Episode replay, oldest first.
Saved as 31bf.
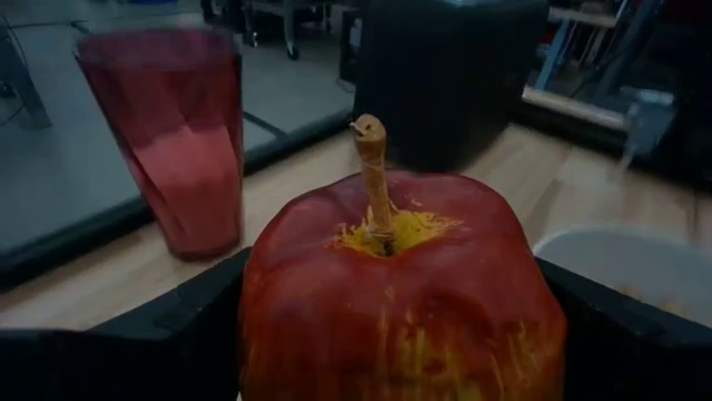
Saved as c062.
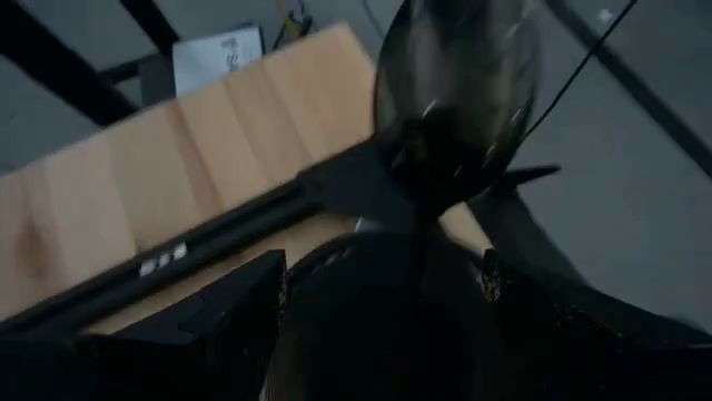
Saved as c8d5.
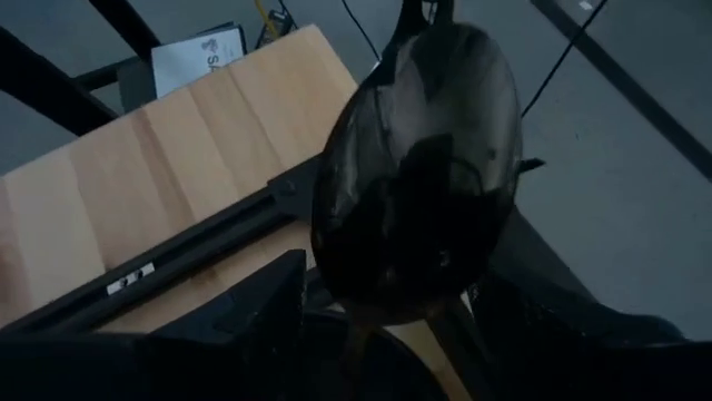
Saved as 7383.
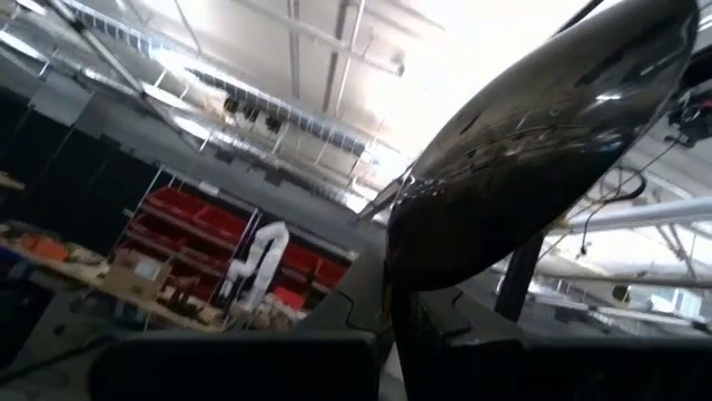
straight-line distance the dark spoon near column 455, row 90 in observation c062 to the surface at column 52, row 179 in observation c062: 293 mm
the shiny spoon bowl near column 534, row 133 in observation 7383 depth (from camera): 70 mm
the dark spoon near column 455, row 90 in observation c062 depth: 83 mm
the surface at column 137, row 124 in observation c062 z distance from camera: 263 mm
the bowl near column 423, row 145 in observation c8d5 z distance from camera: 75 mm
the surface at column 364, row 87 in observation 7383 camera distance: 3200 mm
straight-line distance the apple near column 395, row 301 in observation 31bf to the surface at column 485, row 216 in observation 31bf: 32 mm
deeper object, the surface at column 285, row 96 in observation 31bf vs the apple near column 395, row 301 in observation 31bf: the surface at column 285, row 96 in observation 31bf
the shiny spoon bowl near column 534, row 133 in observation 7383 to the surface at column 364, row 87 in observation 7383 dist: 3292 mm
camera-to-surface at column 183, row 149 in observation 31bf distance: 219 mm
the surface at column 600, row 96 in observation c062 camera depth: 1153 mm
